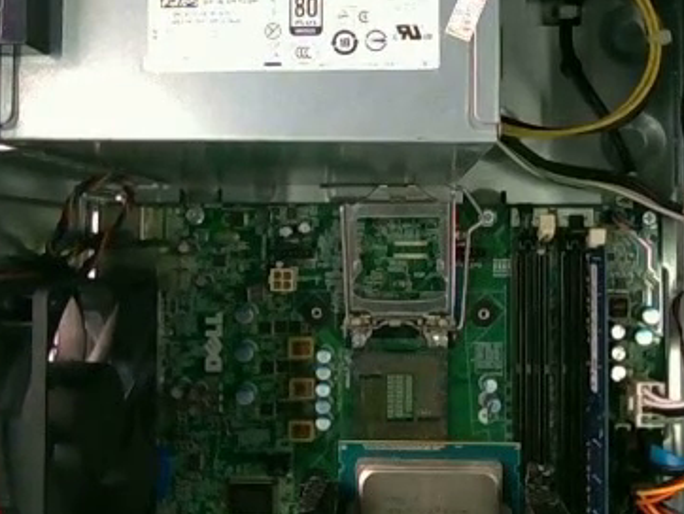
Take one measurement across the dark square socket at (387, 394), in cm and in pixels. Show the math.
True span ≈ 4.1 cm
Edges: (354, 394), (446, 394)
Apparent span = 446 − 354 = 92 px
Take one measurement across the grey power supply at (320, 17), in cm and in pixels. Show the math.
True span ≈ 11.7 cm
Edges: (62, 15), (495, 19)
Apparent span = √((495 − 62)² + (19 − 15)²) = 433 px
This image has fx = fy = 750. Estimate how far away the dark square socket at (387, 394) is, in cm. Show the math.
Distance = focal length × true span / apparent span = 750 × 4.1 / 92 = 33.4 cm
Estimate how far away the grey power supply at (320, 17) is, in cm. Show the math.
Distance = focal length × true span / apparent span = 750 × 11.7 / 433 = 20.3 cm
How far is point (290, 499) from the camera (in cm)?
33.5
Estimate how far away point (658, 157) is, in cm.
34.9
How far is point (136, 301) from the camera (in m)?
0.278
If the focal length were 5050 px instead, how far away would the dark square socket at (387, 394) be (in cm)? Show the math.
Distance = focal length × true span / apparent span = 5050 × 4.1 / 92 = 225.1 cm
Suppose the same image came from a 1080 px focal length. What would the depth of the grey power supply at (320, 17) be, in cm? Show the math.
Distance = focal length × true span / apparent span = 1080 × 11.7 / 433 = 29.2 cm
